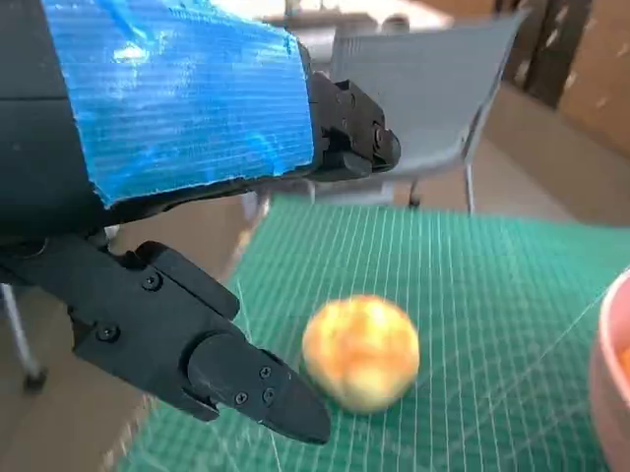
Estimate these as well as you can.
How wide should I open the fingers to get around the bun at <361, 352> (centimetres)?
8.4 cm
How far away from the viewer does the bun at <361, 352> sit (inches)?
9.2 in
